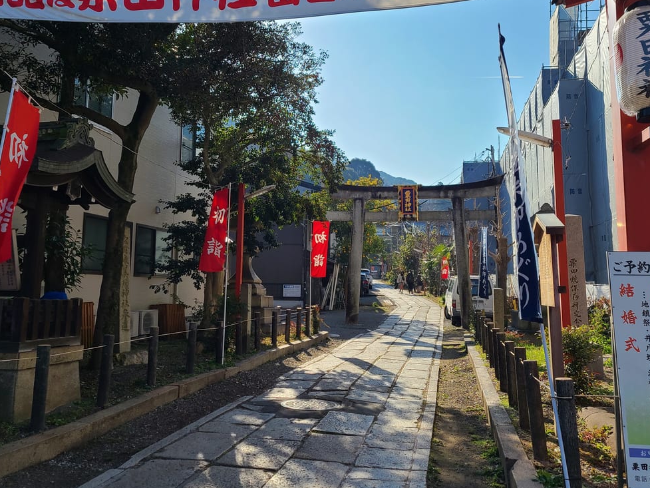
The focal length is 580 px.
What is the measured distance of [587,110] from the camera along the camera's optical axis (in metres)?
23.3

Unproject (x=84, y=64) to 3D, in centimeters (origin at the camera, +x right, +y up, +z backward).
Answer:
(-383, 286, -913)

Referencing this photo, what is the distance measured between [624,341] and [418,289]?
2373 inches

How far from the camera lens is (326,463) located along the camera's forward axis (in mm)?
6143

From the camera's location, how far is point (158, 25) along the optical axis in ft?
30.7

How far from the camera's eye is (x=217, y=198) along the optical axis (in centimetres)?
1224

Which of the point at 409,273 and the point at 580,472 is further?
the point at 409,273

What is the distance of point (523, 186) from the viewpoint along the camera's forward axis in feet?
16.3

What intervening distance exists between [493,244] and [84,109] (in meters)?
18.5

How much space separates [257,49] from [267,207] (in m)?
5.92

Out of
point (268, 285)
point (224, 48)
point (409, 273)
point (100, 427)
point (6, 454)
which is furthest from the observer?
point (409, 273)

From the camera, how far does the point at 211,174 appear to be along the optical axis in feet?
46.9

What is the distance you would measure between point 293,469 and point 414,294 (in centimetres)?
5327

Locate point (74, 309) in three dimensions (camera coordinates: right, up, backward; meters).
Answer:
(-3.37, -0.88, -7.90)

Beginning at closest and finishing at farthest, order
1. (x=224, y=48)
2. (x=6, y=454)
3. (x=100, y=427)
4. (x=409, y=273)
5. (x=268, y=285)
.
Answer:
(x=6, y=454) < (x=100, y=427) < (x=224, y=48) < (x=268, y=285) < (x=409, y=273)

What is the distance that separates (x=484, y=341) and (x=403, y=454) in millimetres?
8394

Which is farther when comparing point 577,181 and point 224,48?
point 577,181

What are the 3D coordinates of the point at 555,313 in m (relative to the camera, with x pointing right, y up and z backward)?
(2.47, -0.74, -6.17)

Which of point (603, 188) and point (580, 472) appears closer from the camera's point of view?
point (580, 472)

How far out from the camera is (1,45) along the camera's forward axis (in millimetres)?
9725

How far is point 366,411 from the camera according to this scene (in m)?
8.63

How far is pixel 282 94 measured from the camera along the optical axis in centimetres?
1192

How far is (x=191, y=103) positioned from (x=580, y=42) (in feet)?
79.7
